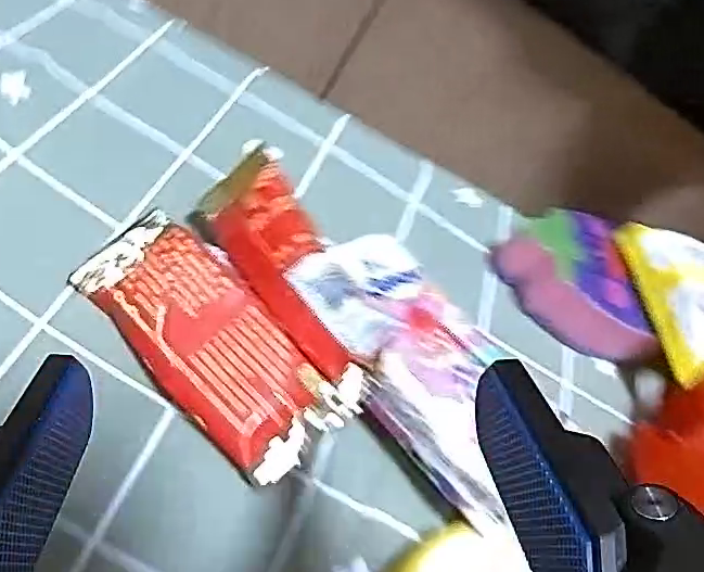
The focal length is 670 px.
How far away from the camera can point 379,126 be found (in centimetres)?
33.0

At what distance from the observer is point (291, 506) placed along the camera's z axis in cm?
18.6

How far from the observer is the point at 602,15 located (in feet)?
0.833

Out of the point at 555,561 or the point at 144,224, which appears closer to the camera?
the point at 555,561

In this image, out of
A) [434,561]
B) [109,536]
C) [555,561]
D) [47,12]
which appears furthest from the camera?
[47,12]

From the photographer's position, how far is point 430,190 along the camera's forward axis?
31.0 centimetres

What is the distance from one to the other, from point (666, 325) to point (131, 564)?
0.770 ft

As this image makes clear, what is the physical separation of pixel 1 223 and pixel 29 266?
0.019m

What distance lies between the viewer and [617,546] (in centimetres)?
7.6

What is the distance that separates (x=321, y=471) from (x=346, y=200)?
0.403ft

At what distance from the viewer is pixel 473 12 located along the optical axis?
0.923 ft

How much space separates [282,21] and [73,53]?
4.11 inches

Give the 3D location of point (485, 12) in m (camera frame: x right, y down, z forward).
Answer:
(0.063, -0.121, 0.280)

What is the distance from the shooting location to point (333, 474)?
0.655 ft

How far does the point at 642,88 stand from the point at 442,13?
103mm

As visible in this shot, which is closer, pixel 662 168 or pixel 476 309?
pixel 476 309

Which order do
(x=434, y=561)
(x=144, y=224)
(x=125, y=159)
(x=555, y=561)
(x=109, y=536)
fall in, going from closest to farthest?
(x=555, y=561) → (x=109, y=536) → (x=434, y=561) → (x=144, y=224) → (x=125, y=159)

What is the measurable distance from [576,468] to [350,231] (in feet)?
0.622

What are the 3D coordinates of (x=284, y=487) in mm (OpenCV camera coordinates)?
(-18, 59, 189)

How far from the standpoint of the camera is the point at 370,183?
11.50 inches

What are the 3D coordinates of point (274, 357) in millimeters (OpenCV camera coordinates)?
(-22, 21, 191)

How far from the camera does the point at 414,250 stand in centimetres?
28.2

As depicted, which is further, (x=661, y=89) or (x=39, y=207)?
(x=661, y=89)
